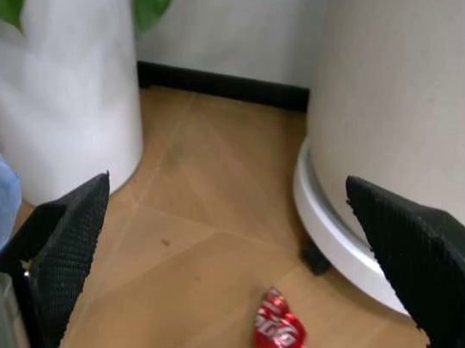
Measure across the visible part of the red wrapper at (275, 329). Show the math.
True span ≈ 7.6 cm
Edge pixels: (254, 345), (295, 316)
Span in the image = √((295 - 254)² + (345 - 316)²) = 50 px
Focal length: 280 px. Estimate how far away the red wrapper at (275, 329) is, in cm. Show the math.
Depth = focal length × true span / span in the image = 280 × 7.6 / 50 = 42.6 cm
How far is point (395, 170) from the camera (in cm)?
36.1
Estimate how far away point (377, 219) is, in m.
0.100
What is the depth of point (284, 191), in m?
0.680
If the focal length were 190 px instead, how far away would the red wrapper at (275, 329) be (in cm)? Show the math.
Depth = focal length × true span / span in the image = 190 × 7.6 / 50 = 28.9 cm
